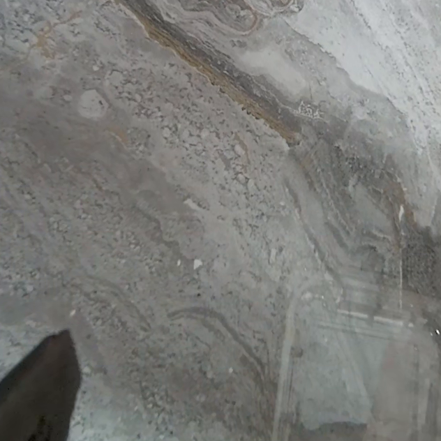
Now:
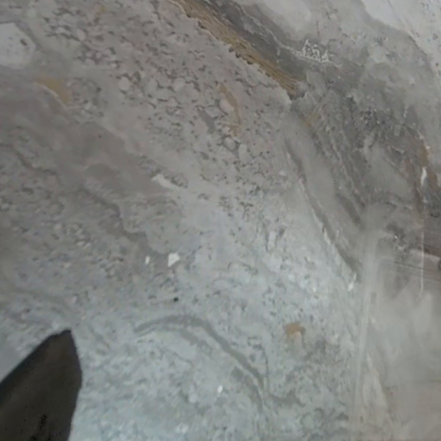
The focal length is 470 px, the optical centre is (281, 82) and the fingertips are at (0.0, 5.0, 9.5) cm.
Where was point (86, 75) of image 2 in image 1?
[141, 125]
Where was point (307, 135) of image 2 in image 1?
[301, 175]
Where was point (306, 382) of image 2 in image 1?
[300, 375]
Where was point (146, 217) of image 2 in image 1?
[179, 230]
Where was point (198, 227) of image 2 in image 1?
[216, 240]
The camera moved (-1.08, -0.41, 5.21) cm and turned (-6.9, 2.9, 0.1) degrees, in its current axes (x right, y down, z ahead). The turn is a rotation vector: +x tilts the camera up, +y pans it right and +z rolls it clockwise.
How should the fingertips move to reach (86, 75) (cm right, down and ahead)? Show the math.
In image 1: (141, 125)
Lens distortion: small
Without the rotation = (141, 125) rotated by (6.9, -2.9, -0.1) degrees = (115, 69)
Disparity in x = 115 − 86 = 29 px
Pixels from centre = 115 − 281 = -166 px
Depth = (focal length × move right − pixels from centre × move ahead) ÷ disparity = (470 × (-1.08) − (-166) × 5.21) ÷ 29 = (-507.6 − (-864.86)) ÷ 29 = 357.26 ÷ 29 = 12.3 cm
Right of the camera = (x − centre x) × depth ÷ focal length = (86 − 281) × 12.3 ÷ 470 = -5.1 cm
Down from the camera = (y − centre y) × depth ÷ focal length = (75 − 82) × 12.3 ÷ 470 = -0.2 cm
Offset = (right, down, depth) − fingertips = (-5.1, -0.2, 12.3) − (0.0, 5.0, 9.5) = (-5.1, -5.2, 2.8) cm
Would the fingertips close on that exact spot? no
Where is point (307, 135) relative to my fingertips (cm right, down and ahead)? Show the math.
In image 1: (301, 175)
Lens distortion: small
Without the rotation = (301, 175) rotated by (6.9, -2.9, -0.1) degrees = (277, 117)
Disparity in x = 277 − 307 = -30 px
Pixels from centre = 277 − 281 = -4 px
Depth = (focal length × move right − pixels from centre × move ahead) ÷ disparity = (470 × (-1.08) − (-4) × 5.21) ÷ (-30) = (-507.6 − (-20.84)) ÷ (-30) = -486.76 ÷ (-30) = 16.2 cm
Right of the camera = (x − centre x) × depth ÷ focal length = (307 − 281) × 16.2 ÷ 470 = 0.9 cm
Down from the camera = (y − centre y) × depth ÷ focal length = (135 − 82) × 16.2 ÷ 470 = 1.8 cm
Offset = (right, down, depth) − fingertips = (0.9, 1.8, 16.2) − (0.0, 5.0, 9.5) = (0.9, -3.2, 6.7) cm
Would the fingertips close on that exact spot? no
